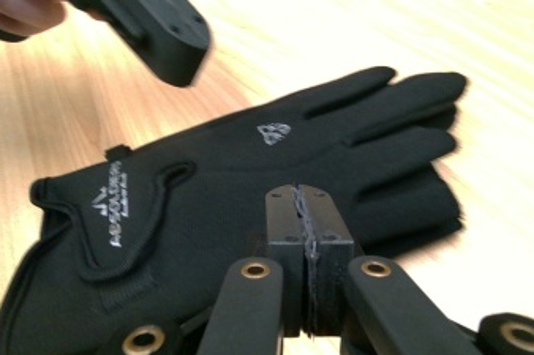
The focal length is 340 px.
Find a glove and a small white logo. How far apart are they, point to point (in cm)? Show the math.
Glove: at (154, 216), depth ≈ 14.6 cm
Small white logo: at (109, 202), depth ≈ 15.7 cm
Offset in the image plane ≈ 2.5 cm
Depth offset = 15.7 − 14.6 = 1.1 cm
Straight-line distance = √(offset in the image plane² + depth offset²) = √(2.5² + 1.1²) = 2.7 cm
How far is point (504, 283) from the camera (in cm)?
14.1
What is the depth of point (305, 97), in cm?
17.8
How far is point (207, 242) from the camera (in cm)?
12.5
